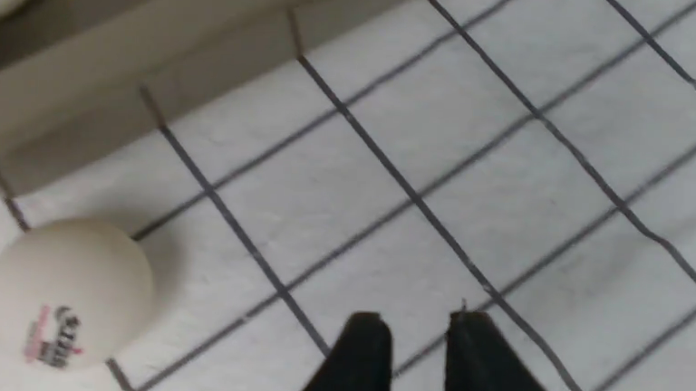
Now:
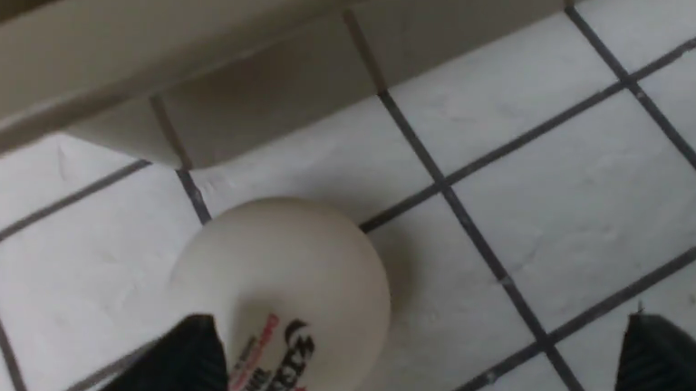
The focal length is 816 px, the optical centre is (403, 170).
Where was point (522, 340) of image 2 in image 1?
[267, 292]
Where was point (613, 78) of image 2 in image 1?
[331, 106]
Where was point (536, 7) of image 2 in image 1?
[275, 58]
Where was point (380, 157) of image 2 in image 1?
[161, 174]
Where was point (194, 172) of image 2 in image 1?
[16, 199]
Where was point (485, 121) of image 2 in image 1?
[238, 143]
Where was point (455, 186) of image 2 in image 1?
[219, 191]
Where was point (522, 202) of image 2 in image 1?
[266, 198]
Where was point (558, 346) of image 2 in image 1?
[292, 292]
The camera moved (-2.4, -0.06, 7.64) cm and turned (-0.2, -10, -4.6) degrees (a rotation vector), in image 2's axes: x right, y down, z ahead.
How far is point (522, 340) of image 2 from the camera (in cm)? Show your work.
Match in image 1: (267, 292)
Lens distortion: small
Corrected for the turn = (267, 292) rotated by (0.2, 10, 4.6) degrees = (401, 282)
Disparity in x = 401 - 522 = -121 px
Pixels from centre = 401 - 403 = -2 px
Depth = (focal length * move right - pixels from centre * move ahead) / disparity = (816 * (-2.4) - (-2) * 7.64) / (-121) = (-1958.4 - (-15.28)) / (-121) = -1943.12 / (-121) = 16.1 cm
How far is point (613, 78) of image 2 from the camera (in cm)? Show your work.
Match in image 1: (331, 106)
Lens distortion: small
Corrected for the turn = (331, 106) rotated by (0.2, 10, 4.6) degrees = (479, 103)
Disparity in x = 479 - 613 = -134 px
Pixels from centre = 479 - 403 = 76 px
Depth = (focal length * move right - pixels from centre * move ahead) / disparity = (816 * (-2.4) - 76 * 7.64) / (-134) = (-1958.4 - 580.64) / (-134) = -2539.04 / (-134) = 18.9 cm
